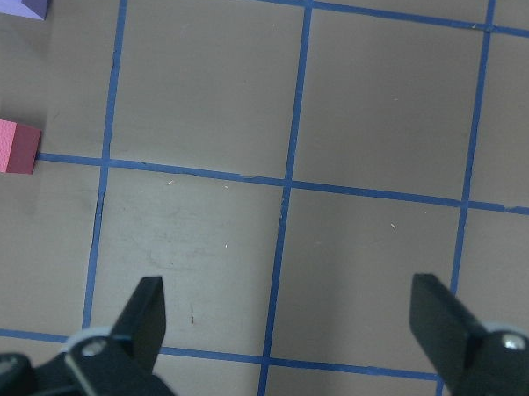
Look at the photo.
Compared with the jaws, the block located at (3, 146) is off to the left.
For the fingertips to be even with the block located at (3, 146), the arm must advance 12.4 in.
